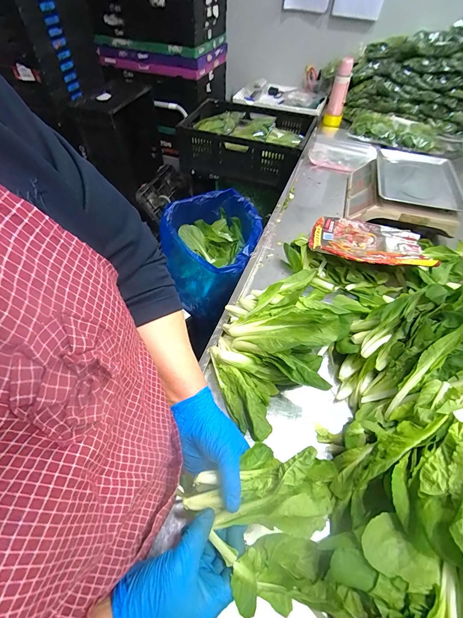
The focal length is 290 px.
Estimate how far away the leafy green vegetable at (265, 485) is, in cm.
33.3
